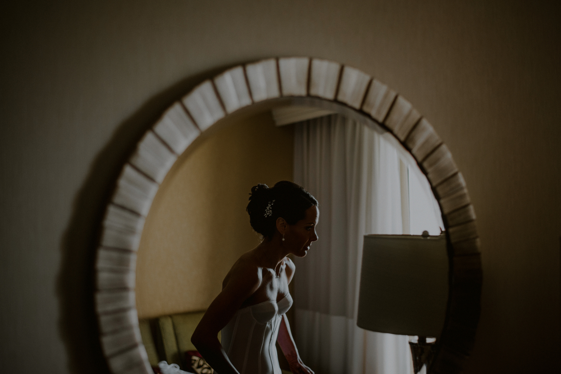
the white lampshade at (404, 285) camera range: 1.53 metres
